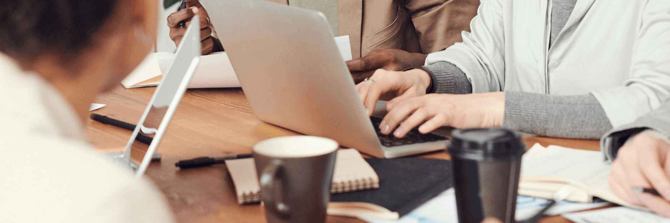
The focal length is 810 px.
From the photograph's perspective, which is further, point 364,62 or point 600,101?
point 364,62

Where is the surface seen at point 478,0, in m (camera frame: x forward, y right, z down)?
(2.24, 0.39, -0.30)

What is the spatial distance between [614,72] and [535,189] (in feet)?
2.32

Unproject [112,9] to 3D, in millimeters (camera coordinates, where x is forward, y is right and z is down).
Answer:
(591, -165, -76)

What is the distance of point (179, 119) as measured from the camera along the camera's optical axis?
4.75ft

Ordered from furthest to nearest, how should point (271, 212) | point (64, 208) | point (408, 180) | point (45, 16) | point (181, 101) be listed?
1. point (181, 101)
2. point (408, 180)
3. point (271, 212)
4. point (45, 16)
5. point (64, 208)

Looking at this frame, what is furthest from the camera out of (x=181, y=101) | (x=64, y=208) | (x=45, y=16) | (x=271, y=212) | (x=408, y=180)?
(x=181, y=101)

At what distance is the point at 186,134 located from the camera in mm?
1339

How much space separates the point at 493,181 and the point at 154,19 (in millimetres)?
365

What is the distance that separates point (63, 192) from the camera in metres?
0.44

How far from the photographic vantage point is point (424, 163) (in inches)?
43.8

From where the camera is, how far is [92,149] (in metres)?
0.49

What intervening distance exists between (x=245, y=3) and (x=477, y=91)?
70 centimetres

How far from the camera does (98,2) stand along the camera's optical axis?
0.58m

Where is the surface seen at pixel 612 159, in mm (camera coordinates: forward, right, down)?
(1102, 368, 64)

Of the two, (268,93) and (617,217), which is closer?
(617,217)

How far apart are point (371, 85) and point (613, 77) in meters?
0.51

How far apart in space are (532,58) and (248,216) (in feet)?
3.14

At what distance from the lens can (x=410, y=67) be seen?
1879mm

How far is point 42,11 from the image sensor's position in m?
0.56

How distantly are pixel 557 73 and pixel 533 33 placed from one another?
0.10 m

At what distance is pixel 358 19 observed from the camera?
222 cm

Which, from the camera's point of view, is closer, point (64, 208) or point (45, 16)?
point (64, 208)
